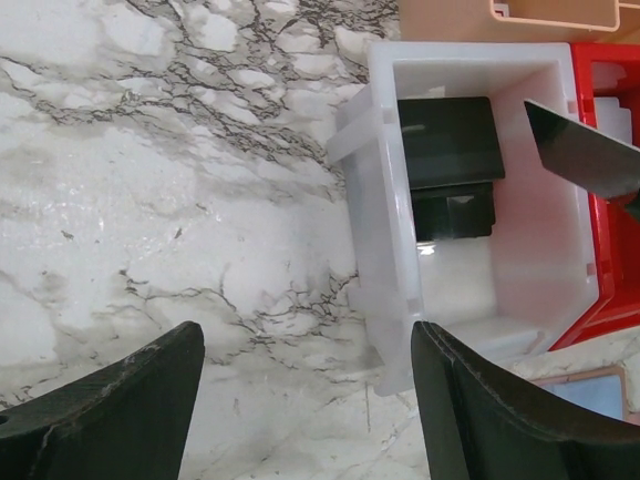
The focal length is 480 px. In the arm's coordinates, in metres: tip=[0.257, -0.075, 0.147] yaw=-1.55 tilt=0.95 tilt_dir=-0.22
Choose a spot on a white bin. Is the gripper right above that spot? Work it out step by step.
White bin: pixel (505, 287)
Where the gripper would land: (241, 312)
Gap right in the image: about 0.172 m
Gap up in the image: about 0.014 m
Image right, in the arm's axes = (cos(yaw), sin(yaw)) = (cos(-1.55), sin(-1.55)) = (0.021, -1.000)
Image up, in the arm's axes = (-sin(yaw), cos(yaw)) = (1.000, 0.021)
Move = gap right * image right + gap up * image up = 0.172 * (0.021, -1.000) + 0.014 * (1.000, 0.021) = (0.018, -0.172) m
Target = tip + move = (0.257, -0.075) + (0.018, -0.172) = (0.275, -0.247) m
Distance to move = sqrt(0.018^2 + (-0.172)^2) = 0.173 m
Lined up (within 0.02 m)? 0.173 >= 0.02, so no
